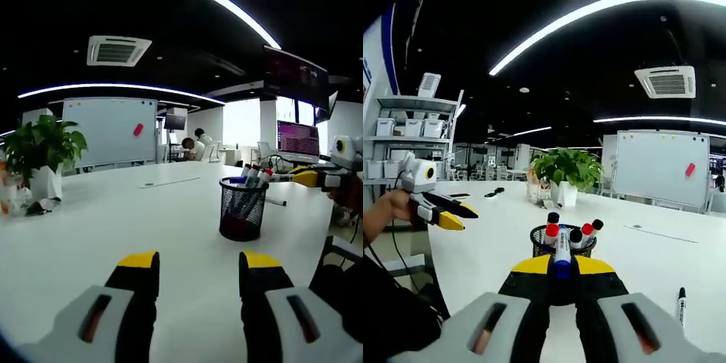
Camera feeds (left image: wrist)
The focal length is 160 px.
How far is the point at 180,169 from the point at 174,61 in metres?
3.20

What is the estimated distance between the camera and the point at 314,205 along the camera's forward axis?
37.0 cm

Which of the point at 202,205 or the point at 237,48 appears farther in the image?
the point at 237,48

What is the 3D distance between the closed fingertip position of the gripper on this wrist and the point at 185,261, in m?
0.11

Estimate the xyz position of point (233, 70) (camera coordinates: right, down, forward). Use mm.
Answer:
(1292, -2892, 3257)

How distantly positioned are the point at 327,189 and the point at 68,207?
25.56 inches

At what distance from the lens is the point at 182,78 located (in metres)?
3.84

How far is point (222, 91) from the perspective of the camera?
15.414 feet

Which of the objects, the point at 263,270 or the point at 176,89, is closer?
the point at 263,270

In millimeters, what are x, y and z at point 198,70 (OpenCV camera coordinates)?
(375, -2856, 3389)

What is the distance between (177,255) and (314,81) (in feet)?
4.38

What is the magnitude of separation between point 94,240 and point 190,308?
0.702 ft

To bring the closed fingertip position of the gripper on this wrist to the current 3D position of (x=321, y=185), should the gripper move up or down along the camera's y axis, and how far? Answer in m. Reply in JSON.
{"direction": "up", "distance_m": 0.046}

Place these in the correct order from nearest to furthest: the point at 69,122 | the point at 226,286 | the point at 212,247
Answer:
1. the point at 226,286
2. the point at 212,247
3. the point at 69,122

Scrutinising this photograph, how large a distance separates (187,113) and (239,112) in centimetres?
283.4

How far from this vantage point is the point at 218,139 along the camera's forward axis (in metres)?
5.80

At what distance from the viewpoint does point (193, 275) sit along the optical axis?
0.610 feet

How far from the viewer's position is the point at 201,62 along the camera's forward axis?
9.582ft

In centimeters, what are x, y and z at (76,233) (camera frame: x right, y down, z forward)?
(-22.5, 10.8, 27.0)

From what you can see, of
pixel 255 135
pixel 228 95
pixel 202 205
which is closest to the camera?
pixel 202 205

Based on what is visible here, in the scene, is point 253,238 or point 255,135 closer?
point 253,238

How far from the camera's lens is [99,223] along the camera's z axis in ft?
1.06

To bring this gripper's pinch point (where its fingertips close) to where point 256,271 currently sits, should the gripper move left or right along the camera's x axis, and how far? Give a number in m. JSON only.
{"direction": "right", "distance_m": 0.033}

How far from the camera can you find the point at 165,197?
1.635 ft

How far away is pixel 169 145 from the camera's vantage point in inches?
153.42

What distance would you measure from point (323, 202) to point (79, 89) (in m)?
5.00

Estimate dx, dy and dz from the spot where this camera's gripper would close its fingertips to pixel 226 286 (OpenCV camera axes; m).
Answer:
(0.045, 0.079, 0.039)
